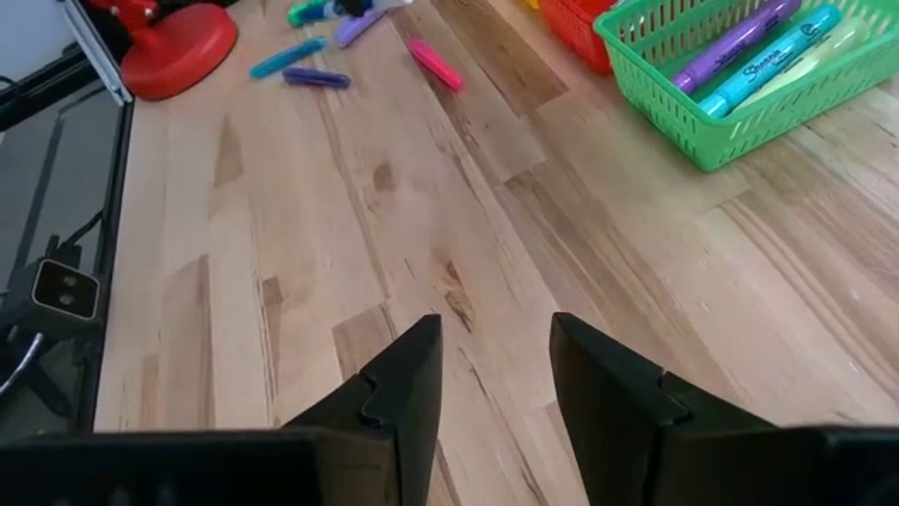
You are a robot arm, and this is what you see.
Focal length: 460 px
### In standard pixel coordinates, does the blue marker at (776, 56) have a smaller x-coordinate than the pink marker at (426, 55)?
No.

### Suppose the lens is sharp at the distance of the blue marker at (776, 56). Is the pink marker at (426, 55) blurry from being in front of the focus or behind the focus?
Behind the focus.

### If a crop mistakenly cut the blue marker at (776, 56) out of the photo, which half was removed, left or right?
Right.

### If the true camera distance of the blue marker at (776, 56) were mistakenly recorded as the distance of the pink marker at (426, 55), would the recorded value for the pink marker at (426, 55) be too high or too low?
Too low.

